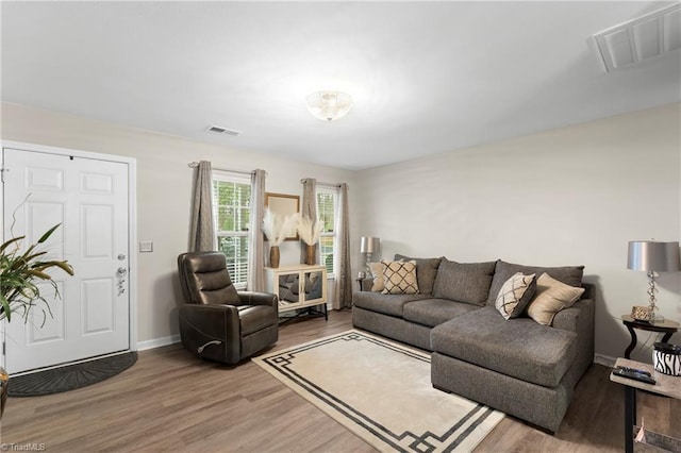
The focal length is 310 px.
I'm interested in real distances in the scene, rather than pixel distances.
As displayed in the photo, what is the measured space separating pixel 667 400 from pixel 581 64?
2.71 meters

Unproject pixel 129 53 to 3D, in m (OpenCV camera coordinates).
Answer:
(-1.37, -1.12, 2.02)

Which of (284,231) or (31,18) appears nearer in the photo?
(31,18)

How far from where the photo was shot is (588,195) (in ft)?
10.7

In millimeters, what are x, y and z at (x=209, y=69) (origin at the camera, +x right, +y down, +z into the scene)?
(-937, -1120, 2213)

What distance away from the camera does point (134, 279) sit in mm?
3475

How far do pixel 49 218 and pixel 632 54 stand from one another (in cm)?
492

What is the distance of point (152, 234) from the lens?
142 inches

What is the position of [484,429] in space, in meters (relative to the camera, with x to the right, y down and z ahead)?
(0.97, 1.37, 2.09)

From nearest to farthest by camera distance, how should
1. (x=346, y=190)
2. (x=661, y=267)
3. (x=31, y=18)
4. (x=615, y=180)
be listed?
1. (x=31, y=18)
2. (x=661, y=267)
3. (x=615, y=180)
4. (x=346, y=190)

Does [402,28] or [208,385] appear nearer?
[402,28]

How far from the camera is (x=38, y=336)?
2.95 m

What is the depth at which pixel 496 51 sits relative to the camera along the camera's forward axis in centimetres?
199

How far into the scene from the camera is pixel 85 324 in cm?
321

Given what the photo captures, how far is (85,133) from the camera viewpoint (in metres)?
3.20

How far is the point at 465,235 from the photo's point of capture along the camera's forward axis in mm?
4320

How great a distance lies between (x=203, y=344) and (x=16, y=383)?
1.51 m

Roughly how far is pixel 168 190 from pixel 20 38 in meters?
1.98

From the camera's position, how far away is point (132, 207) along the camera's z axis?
348 centimetres

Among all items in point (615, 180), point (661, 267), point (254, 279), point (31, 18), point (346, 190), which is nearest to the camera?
point (31, 18)

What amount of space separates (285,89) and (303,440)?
2.54 m

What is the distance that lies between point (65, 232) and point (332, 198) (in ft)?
12.0
